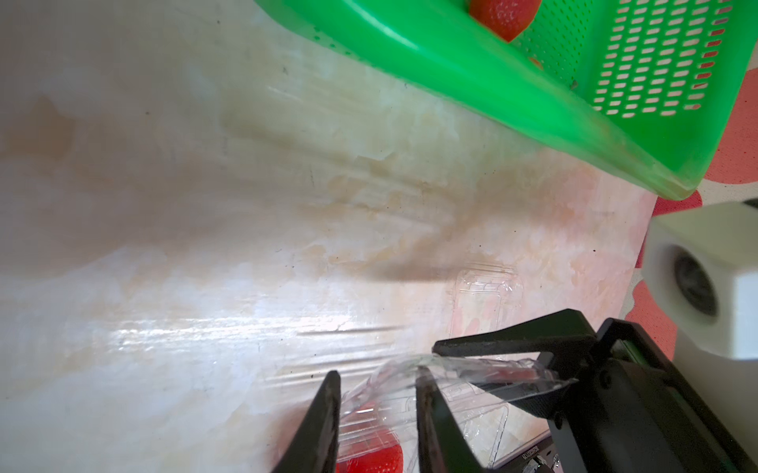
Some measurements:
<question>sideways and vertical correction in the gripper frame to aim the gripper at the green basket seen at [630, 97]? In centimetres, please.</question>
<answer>22.3 cm right; 8.2 cm up.</answer>
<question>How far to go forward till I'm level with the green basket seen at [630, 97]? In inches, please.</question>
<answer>7.6 in.</answer>
